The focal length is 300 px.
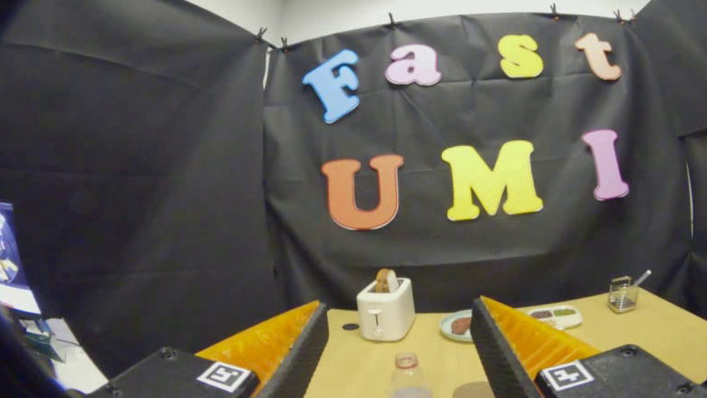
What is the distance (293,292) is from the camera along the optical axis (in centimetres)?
117.6

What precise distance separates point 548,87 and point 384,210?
0.892m

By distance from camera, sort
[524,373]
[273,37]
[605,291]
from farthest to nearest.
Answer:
[273,37], [605,291], [524,373]

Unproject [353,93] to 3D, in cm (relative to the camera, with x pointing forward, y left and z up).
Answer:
(120.5, 0.9, 51.5)

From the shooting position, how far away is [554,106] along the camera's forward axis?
0.931m

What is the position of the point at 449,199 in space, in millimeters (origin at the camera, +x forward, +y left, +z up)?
(1013, -337, -5)

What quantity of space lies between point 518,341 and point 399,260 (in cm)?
96.3

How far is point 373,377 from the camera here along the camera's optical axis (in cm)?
55.5

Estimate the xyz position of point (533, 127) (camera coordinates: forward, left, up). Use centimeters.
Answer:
(95.4, -67.4, 31.4)

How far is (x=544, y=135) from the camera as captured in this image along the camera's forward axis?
932mm

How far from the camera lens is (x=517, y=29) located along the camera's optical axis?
1.009m

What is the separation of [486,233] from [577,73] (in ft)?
2.941

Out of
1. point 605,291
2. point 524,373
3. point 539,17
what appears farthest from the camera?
point 539,17

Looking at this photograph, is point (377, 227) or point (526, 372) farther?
point (377, 227)

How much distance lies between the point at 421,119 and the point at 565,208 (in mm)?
668

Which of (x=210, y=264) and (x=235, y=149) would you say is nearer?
(x=210, y=264)

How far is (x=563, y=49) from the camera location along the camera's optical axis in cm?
92.4

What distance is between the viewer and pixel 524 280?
88.8cm

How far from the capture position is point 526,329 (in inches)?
4.01

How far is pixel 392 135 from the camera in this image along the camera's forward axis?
112.0 centimetres

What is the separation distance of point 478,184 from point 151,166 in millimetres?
1147

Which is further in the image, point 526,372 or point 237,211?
point 237,211

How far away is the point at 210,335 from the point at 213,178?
2.182 ft
